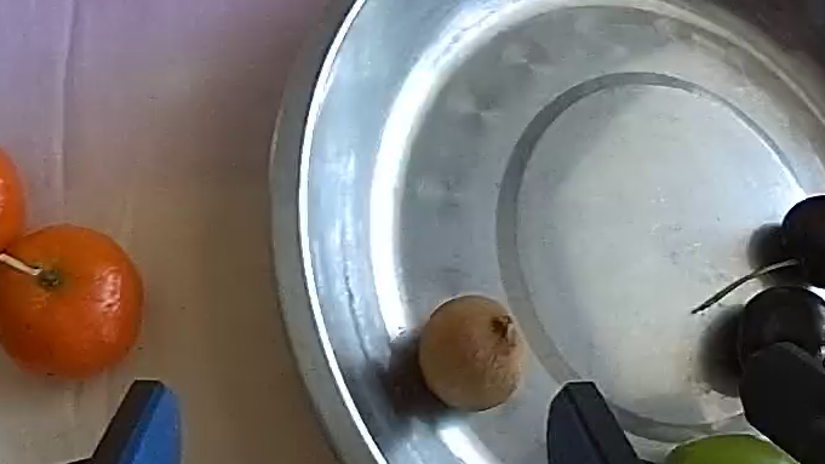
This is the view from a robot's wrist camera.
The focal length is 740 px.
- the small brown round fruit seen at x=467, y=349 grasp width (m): 0.024
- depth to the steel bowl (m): 0.217
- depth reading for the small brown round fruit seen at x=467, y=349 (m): 0.165
